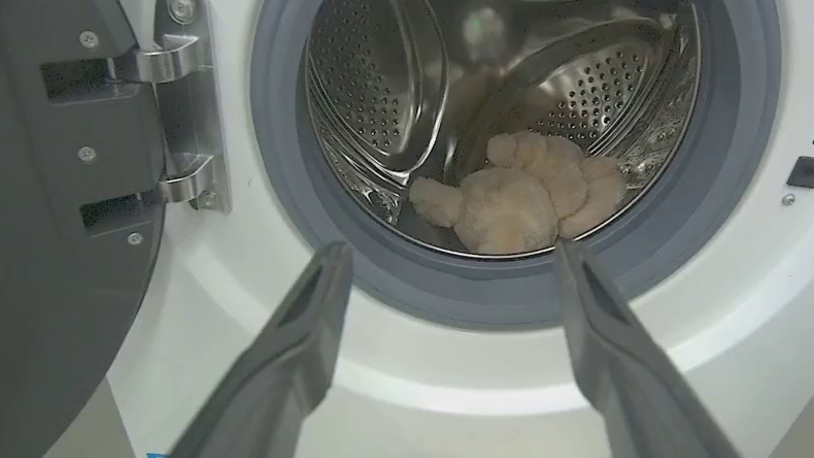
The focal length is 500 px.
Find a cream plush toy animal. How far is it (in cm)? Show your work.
Position in the image: (544, 195)
Edges: (429, 221), (614, 160)
Apparent size = sqrt((614 - 429)^2 + (221 - 160)^2) = 195 px
True size ≈ 26.0 cm
Depth = focal length * true size / apparent size = 500 * 26.0 / 195 = 66.7 cm
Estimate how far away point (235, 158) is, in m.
0.338
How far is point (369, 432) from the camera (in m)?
0.452
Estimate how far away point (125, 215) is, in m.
0.287
